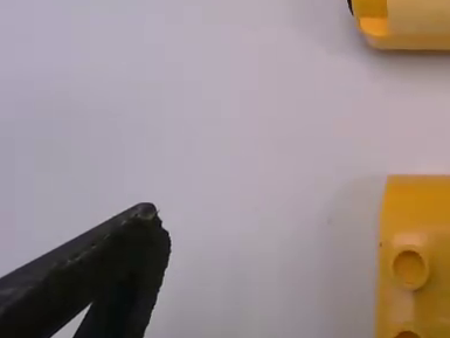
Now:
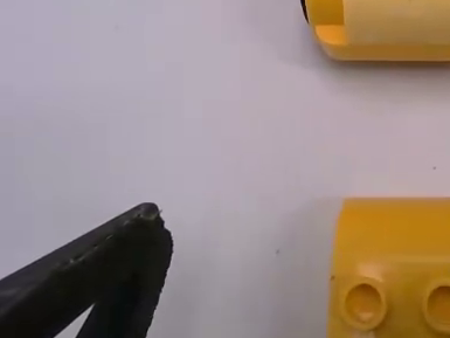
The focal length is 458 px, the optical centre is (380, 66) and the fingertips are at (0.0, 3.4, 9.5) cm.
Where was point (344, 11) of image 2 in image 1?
[387, 6]
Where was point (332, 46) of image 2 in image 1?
[375, 37]
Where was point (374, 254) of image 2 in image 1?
[417, 224]
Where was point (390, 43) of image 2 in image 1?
[430, 35]
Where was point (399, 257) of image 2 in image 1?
[440, 228]
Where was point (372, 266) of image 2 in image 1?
[416, 234]
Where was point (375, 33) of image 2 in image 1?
[416, 26]
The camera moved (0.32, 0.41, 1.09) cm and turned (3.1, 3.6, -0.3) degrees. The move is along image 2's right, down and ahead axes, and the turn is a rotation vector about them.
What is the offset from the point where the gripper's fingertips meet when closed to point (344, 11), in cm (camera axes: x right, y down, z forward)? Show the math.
Same point in image 1: (387, 6)
Lens distortion: small
Corrected for the turn = (387, 6) rotated by (-3.1, -3.6, 0.3) degrees = (358, 31)
Shift in y = 31 - 11 = 20 px
Pixels from centre = 31 - 66 = -35 px
Depth = (focal length * move down - pixels from centre * move ahead) / shift = (458 * 0.41 - (-35) * 1.09) / 20 = (187.78 - (-38.15)) / 20 = 225.93 / 20 = 11.3 cm
Right of the camera = (x - centre x) * depth / focal length = (344 - 380) * 11.3 / 458 = -0.9 cm
Down from the camera = (y - centre y) * depth / focal length = (11 - 66) * 11.3 / 458 = -1.4 cm
From the fingertips = (right, down, depth) - fingertips = (-0.9, -1.4, 11.3) - (0.0, 3.4, 9.5) = (-0.9, -4.8, 1.8) cm
Would closing now pinch that exact spot? no
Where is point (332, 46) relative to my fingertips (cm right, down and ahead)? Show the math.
Same point in image 1: (375, 37)
Lens distortion: small
Corrected for the turn = (375, 37) rotated by (-3.1, -3.6, 0.3) degrees = (346, 62)
Shift in y = 62 - 46 = 16 px
Pixels from centre = 62 - 66 = -4 px
Depth = (focal length * move down - pixels from centre * move ahead) / shift = (458 * 0.41 - (-4) * 1.09) / 16 = (187.78 - (-4.36)) / 16 = 192.14 / 16 = 12.0 cm
Right of the camera = (x - centre x) * depth / focal length = (332 - 380) * 12.0 / 458 = -1.3 cm
Down from the camera = (y - centre y) * depth / focal length = (46 - 66) * 12.0 / 458 = -0.5 cm
From the fingertips = (right, down, depth) - fingertips = (-1.3, -0.5, 12.0) - (0.0, 3.4, 9.5) = (-1.3, -3.9, 2.5) cm
Would closing now pinch that exact spot? no
